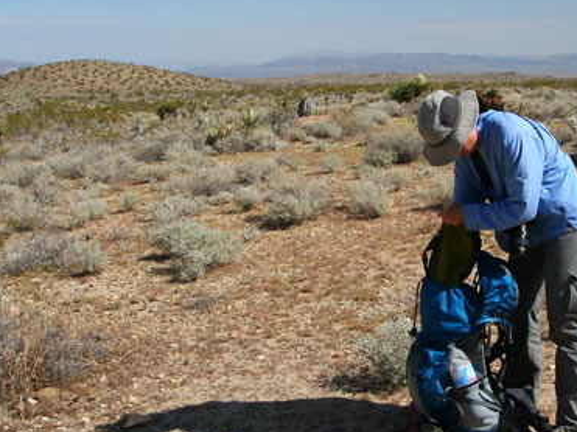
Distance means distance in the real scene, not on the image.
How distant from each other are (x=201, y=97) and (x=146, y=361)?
4018cm

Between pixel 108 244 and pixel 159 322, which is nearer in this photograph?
pixel 159 322

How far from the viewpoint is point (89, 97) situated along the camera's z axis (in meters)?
51.1

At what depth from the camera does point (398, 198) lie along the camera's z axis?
10.4m

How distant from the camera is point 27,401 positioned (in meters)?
4.85

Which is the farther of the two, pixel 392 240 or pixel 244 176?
pixel 244 176

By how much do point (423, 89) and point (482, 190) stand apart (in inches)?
838

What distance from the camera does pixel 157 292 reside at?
23.8 ft

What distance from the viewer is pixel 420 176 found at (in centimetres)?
1159

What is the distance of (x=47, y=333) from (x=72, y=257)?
2786 mm

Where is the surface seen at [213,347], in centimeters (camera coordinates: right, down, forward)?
(-57, 105, 579)

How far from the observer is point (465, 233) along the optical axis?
3.35m

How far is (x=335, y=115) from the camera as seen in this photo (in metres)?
20.2

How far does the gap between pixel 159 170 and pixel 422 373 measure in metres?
10.8

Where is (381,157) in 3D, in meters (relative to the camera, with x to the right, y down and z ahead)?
(1.77, -1.10, 12.78)

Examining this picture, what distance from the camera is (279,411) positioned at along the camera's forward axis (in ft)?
14.8

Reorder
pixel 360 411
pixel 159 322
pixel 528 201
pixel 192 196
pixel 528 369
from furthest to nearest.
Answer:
pixel 192 196, pixel 159 322, pixel 360 411, pixel 528 369, pixel 528 201

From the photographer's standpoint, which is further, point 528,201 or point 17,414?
point 17,414

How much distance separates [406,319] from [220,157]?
10.7 metres

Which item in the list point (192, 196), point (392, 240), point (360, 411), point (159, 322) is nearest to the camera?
point (360, 411)

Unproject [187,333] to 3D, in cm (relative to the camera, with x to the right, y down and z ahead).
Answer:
(-83, 99, 614)

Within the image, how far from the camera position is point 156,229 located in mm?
9224

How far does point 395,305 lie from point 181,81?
6661 centimetres
